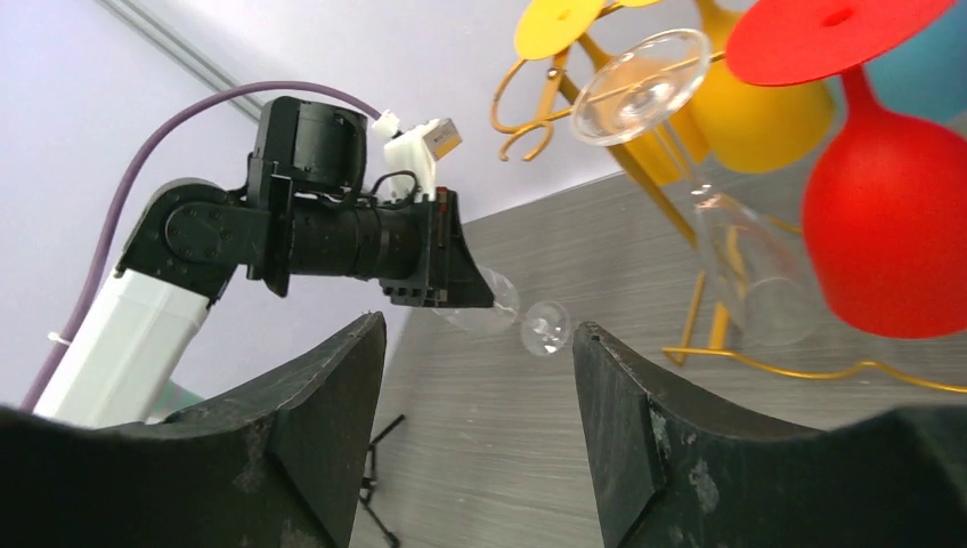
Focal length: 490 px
Is my end effector aligned on the rack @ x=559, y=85 inside 4 cm?
Answer: No.
Along the gripper's axis, how far is the rack ahead of the jaws?
Answer: 20.1 cm.
